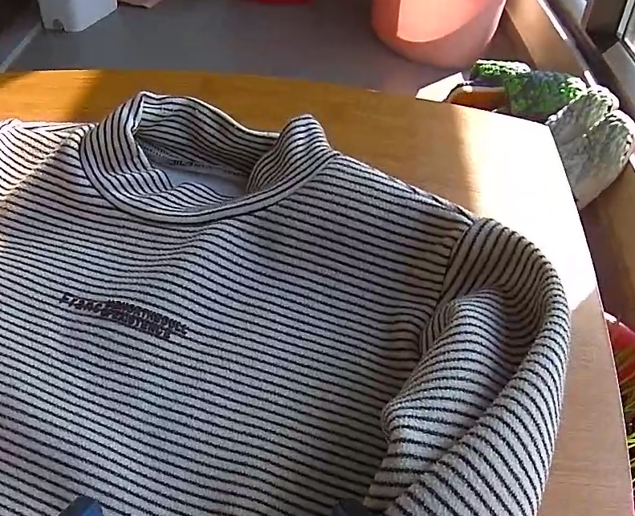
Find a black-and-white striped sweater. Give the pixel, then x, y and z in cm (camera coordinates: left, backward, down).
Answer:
(126,323), at (6.9, -20.8, 2.3)

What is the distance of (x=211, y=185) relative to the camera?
264 millimetres

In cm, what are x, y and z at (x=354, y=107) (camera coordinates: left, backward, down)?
(-2.4, -35.6, -9.1)

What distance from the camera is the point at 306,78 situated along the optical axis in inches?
53.53

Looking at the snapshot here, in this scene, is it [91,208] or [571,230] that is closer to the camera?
[91,208]

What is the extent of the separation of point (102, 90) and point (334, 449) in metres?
0.28

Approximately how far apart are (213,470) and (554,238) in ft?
0.72

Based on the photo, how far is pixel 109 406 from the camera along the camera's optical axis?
0.17 metres

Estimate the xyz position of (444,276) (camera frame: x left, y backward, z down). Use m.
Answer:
(-0.046, -0.217, 0.006)

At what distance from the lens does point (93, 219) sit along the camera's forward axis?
0.24 metres

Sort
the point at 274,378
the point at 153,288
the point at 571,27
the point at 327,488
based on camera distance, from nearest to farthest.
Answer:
the point at 327,488
the point at 274,378
the point at 153,288
the point at 571,27

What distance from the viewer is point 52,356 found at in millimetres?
194

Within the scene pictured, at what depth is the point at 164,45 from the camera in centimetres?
143.0

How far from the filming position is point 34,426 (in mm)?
162

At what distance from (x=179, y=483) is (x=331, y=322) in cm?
8.2

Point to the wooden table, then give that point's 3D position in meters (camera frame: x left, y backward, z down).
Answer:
(513, 145), at (-0.120, -0.351, -0.071)

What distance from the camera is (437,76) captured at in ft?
4.67

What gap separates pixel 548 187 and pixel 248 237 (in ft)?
0.62

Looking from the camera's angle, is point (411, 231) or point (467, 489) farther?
point (411, 231)
